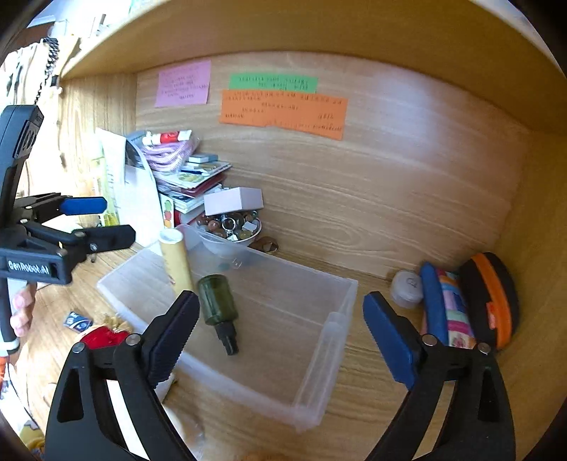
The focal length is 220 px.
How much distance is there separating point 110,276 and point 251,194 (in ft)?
0.784

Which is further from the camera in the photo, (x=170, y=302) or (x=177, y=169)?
(x=177, y=169)

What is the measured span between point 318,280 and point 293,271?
0.106 feet

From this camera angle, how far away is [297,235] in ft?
1.259

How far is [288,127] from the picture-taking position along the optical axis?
304mm

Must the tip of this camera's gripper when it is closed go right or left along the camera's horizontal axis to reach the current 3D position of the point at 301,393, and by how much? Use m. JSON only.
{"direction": "right", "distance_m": 0.022}

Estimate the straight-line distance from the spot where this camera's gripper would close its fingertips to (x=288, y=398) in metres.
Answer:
0.141

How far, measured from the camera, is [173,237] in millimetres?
220

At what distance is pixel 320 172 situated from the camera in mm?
322

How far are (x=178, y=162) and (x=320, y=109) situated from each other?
9.02 inches

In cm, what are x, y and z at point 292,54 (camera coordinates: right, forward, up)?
(1.9, 24.1, 26.7)

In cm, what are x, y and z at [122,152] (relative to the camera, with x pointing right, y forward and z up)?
(-20.1, 21.1, 10.7)

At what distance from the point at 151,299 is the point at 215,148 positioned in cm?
27.6

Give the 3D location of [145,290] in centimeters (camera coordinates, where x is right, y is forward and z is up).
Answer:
(-19.9, 27.6, -8.1)

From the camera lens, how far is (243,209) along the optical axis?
33.2 centimetres

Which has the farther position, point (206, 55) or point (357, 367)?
point (206, 55)

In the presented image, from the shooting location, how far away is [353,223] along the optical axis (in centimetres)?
34.0

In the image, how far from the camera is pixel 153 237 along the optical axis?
33.8cm

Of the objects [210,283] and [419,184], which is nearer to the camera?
[210,283]

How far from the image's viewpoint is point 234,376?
7.79 inches

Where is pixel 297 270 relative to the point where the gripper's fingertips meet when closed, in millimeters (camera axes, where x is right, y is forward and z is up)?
(19, 126, -4)

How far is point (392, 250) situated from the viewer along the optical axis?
1.091ft

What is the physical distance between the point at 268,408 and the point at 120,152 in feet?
1.046

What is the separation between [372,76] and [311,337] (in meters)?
0.358

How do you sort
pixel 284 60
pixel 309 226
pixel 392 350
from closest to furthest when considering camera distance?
pixel 392 350
pixel 284 60
pixel 309 226

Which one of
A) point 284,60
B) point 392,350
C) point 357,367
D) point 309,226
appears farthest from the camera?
point 309,226

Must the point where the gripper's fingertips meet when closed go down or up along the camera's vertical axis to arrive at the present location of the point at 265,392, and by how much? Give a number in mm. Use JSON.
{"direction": "down", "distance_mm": 125}
